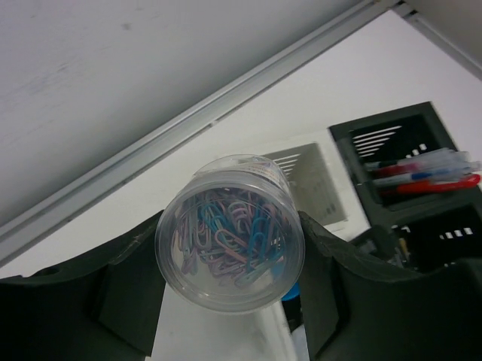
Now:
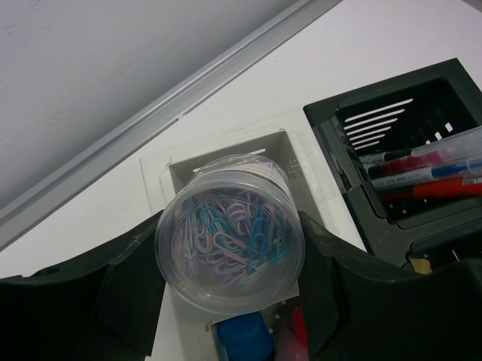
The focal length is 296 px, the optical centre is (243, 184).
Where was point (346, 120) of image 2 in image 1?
[354, 137]
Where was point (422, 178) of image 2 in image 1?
[403, 180]
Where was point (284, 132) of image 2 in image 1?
[314, 144]
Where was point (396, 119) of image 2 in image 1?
[388, 138]
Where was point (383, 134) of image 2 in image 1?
[378, 148]
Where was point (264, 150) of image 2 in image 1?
[299, 154]
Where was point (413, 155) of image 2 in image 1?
[398, 164]
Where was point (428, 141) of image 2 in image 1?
[408, 156]
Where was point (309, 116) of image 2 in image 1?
[333, 134]
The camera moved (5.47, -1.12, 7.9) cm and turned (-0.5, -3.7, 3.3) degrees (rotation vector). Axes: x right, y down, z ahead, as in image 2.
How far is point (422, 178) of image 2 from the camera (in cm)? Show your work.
Same point in image 1: (403, 180)
Lens distortion: small
Corrected for the turn = (403, 180) rotated by (0.5, 3.7, -3.3) degrees = (428, 167)
Shift in y = 167 - 178 = -11 px
Pixels from centre = 167 - 184 = -17 px
Depth = (focal length * move down - pixels from centre * move ahead) / shift = (296 * (-1.12) - (-17) * 7.9) / (-11) = (-331.52 - (-134.3)) / (-11) = -197.22 / (-11) = 17.9 cm
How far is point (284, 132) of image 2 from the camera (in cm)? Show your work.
Same point in image 1: (314, 144)
Lens distortion: small
Corrected for the turn = (314, 144) rotated by (0.5, 3.7, -3.3) degrees = (332, 136)
Shift in x = 332 - 284 = 48 px
Pixels from centre = 332 - 243 = 89 px
Depth = (focal length * move right - pixels from centre * move ahead) / shift = (296 * 5.47 - 89 * 7.9) / 48 = (1619.12 - 703.1) / 48 = 916.02 / 48 = 19.1 cm
